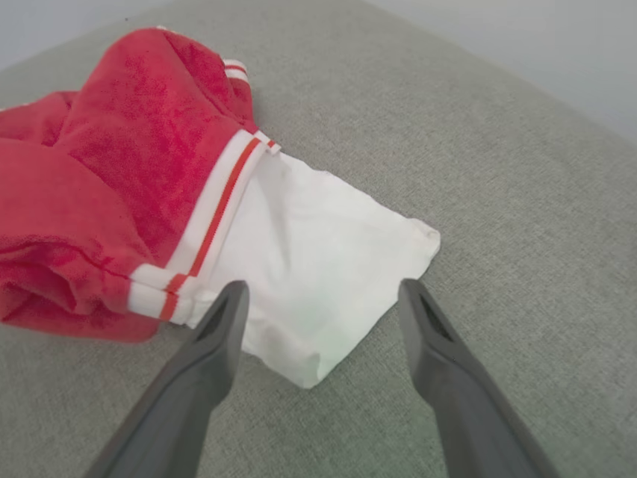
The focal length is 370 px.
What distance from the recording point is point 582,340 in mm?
157

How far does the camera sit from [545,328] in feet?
0.530

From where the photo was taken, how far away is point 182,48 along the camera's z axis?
0.639ft

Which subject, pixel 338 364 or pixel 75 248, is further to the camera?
pixel 338 364

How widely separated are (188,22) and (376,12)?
0.193 metres

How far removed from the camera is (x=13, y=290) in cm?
11.1

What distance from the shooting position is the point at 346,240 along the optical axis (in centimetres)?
19.0

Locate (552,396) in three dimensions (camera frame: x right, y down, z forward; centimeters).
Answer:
(9.4, 6.4, 14.4)

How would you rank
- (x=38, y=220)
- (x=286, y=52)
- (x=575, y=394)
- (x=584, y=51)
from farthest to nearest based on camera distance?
(x=584, y=51), (x=286, y=52), (x=575, y=394), (x=38, y=220)

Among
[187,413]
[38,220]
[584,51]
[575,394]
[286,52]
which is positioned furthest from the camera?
[584,51]

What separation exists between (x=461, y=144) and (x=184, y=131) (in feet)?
0.551

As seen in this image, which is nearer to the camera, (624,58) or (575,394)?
(575,394)

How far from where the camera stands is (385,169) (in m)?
0.227

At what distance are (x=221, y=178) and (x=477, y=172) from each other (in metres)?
0.149

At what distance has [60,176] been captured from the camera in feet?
0.406

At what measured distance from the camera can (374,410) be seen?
0.484 feet

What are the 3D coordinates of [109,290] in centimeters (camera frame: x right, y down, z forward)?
(-6.4, 1.6, 11.2)

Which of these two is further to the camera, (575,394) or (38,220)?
(575,394)

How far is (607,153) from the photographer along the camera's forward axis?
0.773ft

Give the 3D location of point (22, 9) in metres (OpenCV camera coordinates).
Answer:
(-0.526, -0.409, 0.648)

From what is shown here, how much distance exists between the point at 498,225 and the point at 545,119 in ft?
0.372

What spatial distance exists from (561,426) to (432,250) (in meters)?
0.090

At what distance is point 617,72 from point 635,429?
1.202 feet
